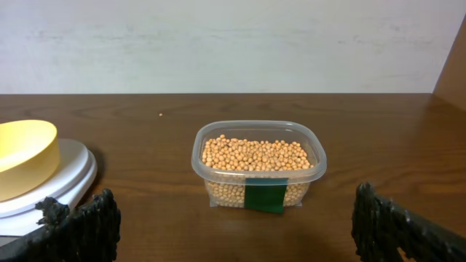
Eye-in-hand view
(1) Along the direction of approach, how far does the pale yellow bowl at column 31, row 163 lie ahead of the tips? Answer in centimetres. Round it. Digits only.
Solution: 14
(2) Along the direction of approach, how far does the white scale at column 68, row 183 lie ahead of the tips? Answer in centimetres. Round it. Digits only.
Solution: 16
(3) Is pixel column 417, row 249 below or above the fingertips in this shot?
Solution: below
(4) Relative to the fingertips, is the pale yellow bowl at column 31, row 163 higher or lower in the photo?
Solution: higher
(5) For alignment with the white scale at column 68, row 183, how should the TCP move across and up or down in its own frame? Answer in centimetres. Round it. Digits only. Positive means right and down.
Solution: -20, 11
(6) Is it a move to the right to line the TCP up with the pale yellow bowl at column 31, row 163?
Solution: no
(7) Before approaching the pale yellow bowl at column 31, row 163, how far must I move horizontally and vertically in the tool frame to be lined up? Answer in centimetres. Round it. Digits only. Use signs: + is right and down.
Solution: -22, 7
